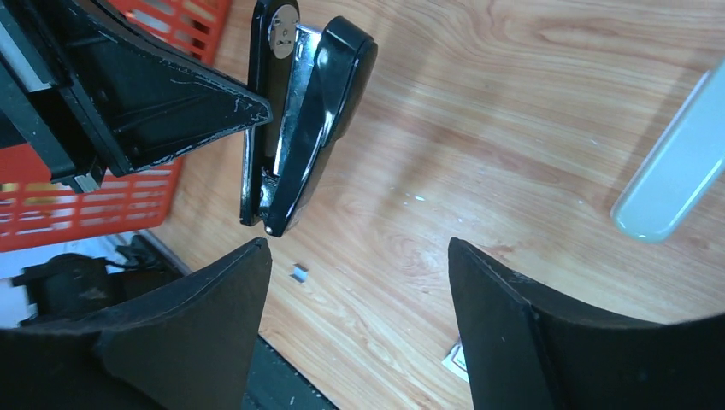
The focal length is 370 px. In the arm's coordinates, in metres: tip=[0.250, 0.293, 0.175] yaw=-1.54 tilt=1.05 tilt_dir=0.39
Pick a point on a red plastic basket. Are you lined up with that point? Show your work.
Red plastic basket: at (49, 215)
Where the gripper would land if it went straight down: (463, 237)
Error right in the image: about -0.373 m
Error up in the image: about 0.023 m
Image right, in the arm's axes = (cos(yaw), sin(yaw)) = (cos(-1.54), sin(-1.54)) = (0.031, -1.000)
Image up, in the arm's axes = (-sin(yaw), cos(yaw)) = (1.000, 0.031)
Move = error right * image right + error up * image up = -0.373 * (0.031, -1.000) + 0.023 * (1.000, 0.031) = (0.011, 0.374) m
Target = tip + move = (0.250, 0.293) + (0.011, 0.374) = (0.261, 0.667) m
Distance to move = sqrt(0.011^2 + 0.374^2) = 0.374 m
Lined up (within 0.02 m)? 0.374 >= 0.02, so no
